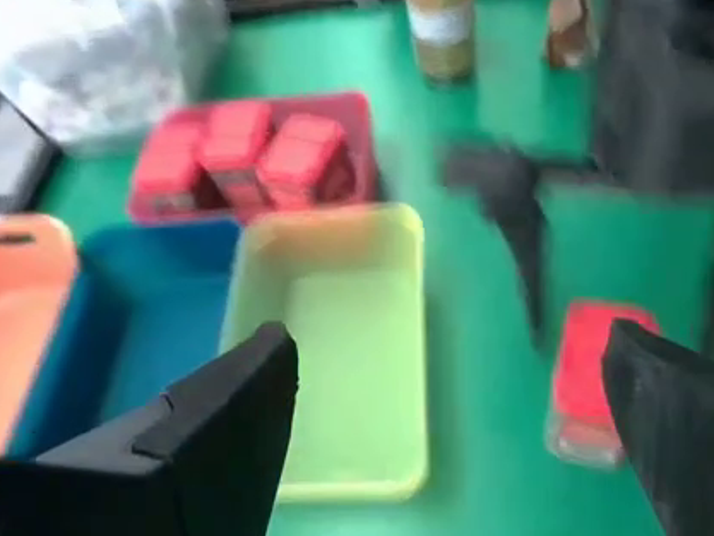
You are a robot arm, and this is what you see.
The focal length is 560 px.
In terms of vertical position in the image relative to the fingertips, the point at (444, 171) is further up.
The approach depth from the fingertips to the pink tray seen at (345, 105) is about 0.408 metres.
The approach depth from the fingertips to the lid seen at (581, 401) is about 0.152 metres.
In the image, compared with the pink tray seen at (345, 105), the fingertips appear lower.
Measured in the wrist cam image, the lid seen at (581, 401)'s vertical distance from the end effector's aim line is 0.116 metres down.
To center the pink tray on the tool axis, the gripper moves 0.058 metres to the left and 0.013 metres up.
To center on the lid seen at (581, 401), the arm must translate right.
